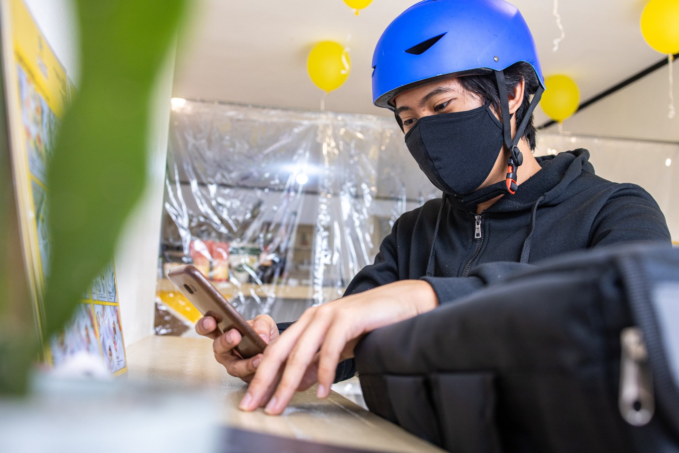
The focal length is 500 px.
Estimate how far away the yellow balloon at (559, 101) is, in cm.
320.3
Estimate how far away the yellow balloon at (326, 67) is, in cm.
283.2
